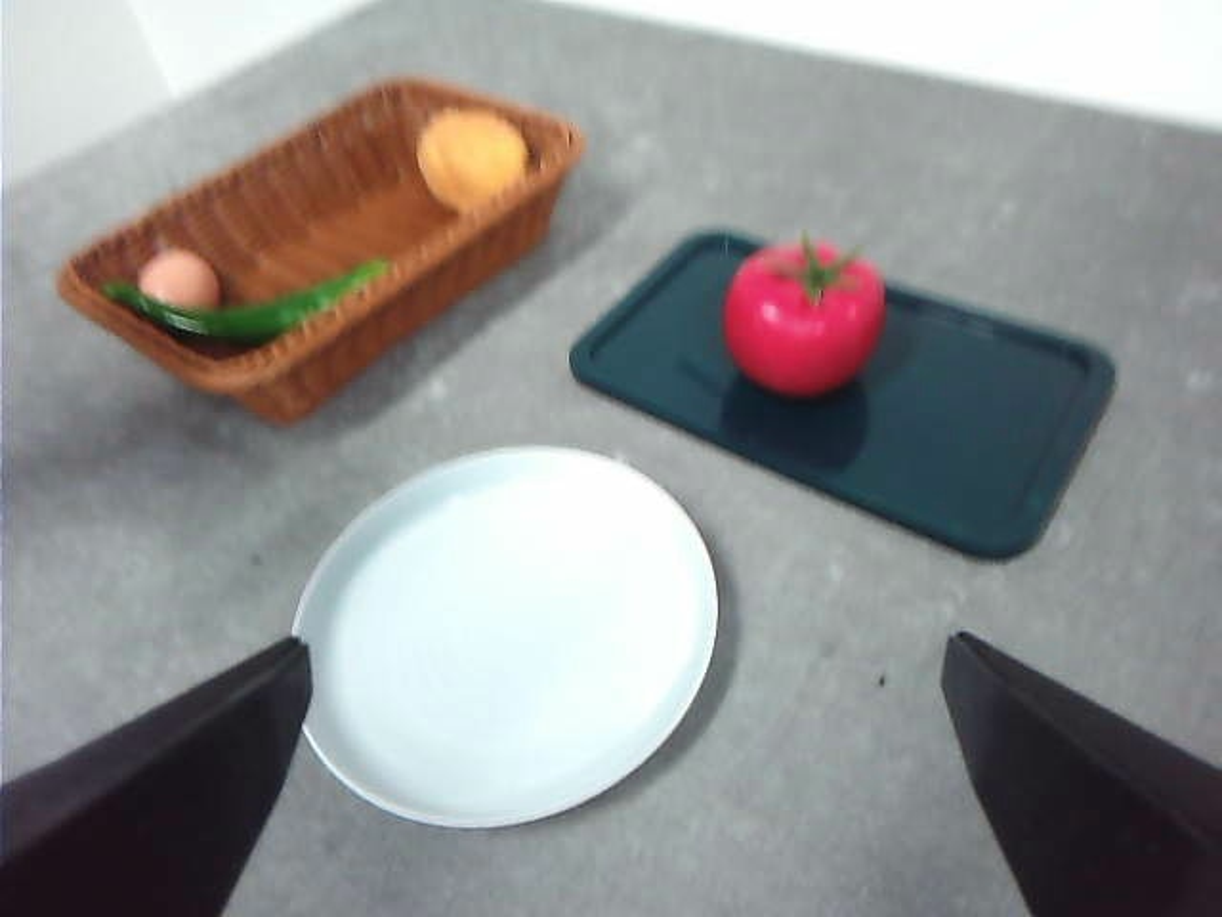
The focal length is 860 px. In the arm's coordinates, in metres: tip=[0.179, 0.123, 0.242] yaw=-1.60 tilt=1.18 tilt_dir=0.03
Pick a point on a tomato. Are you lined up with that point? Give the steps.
Tomato: pixel (806, 319)
Spot straight below the gripper: below the picture
Error right in the picture ≈ 0.068 m
Error up in the picture ≈ 0.282 m
Picture right, in the arm's axes = (cos(yaw), sin(yaw)) = (cos(-1.60), sin(-1.60)) = (-0.029, -1.000)
Picture up, in the arm's axes = (-sin(yaw), cos(yaw)) = (1.000, -0.029)
Move = error right × picture right + error up × picture up = 0.068 × (-0.029, -1.000) + 0.282 × (1.000, -0.029) = (0.280, -0.076) m
Target = tip + move = (0.179, 0.123) + (0.280, -0.076) = (0.459, 0.047) m
Distance to move = √(0.280² + (-0.076)²) = 0.290 m
Lined up (within 0.02 m)? 0.290 ≥ 0.02, so no
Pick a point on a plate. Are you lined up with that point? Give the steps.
Plate: pixel (505, 629)
Spot straight below the gripper: below the picture
Error right in the picture ≈ -0.082 m
Error up in the picture ≈ 0.156 m
Picture right, in the arm's axes = (cos(yaw), sin(yaw)) = (cos(-1.60), sin(-1.60)) = (-0.029, -1.000)
Picture up, in the arm's axes = (-sin(yaw), cos(yaw)) = (1.000, -0.029)
Move = error right × picture right + error up × picture up = -0.082 × (-0.029, -1.000) + 0.156 × (1.000, -0.029) = (0.158, 0.077) m
Target = tip + move = (0.179, 0.123) + (0.158, 0.077) = (0.337, 0.200) m
Distance to move = √(0.158² + 0.077²) = 0.176 m
Lined up (within 0.02 m)? 0.176 ≥ 0.02, so no
